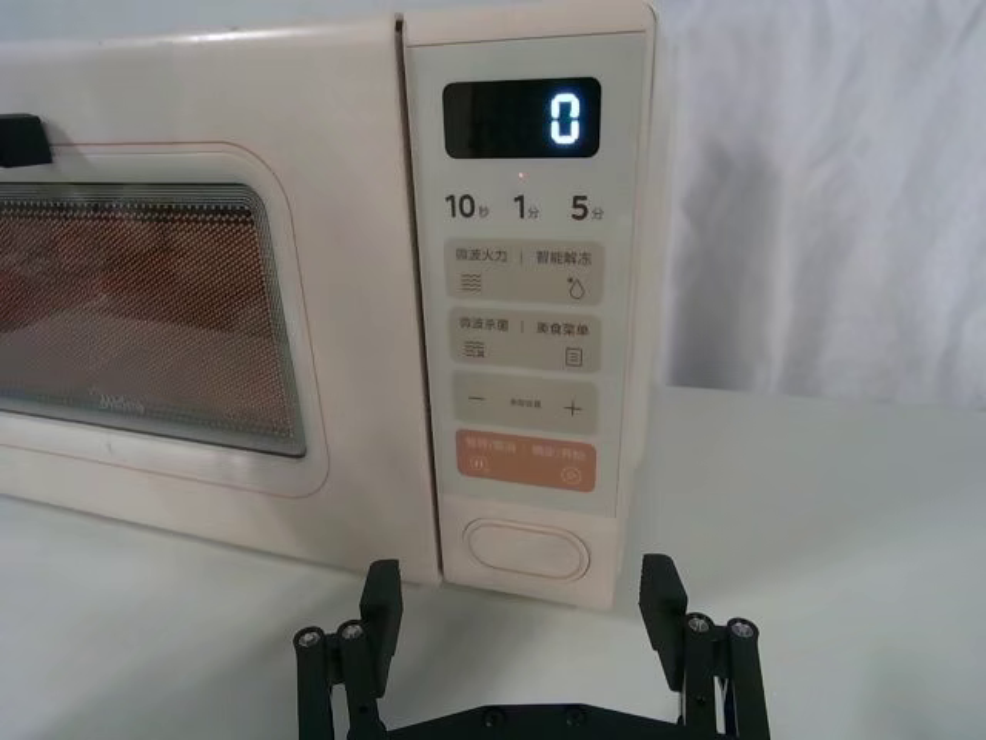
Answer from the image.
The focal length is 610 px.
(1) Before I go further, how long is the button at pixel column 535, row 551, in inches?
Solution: About 2.2 inches
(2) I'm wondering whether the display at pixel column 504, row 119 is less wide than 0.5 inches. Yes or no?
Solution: No
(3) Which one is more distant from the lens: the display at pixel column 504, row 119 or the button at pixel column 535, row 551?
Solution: The button
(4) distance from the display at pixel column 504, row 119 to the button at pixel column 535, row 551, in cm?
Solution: About 17.6 centimeters
